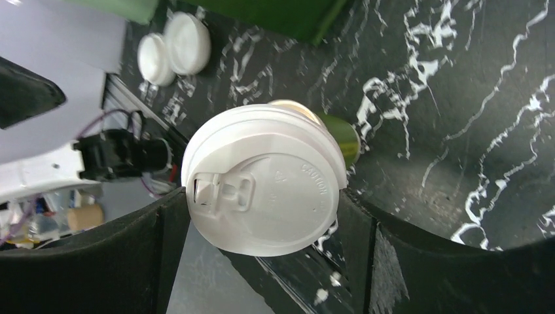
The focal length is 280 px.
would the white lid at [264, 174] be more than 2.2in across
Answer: Yes.
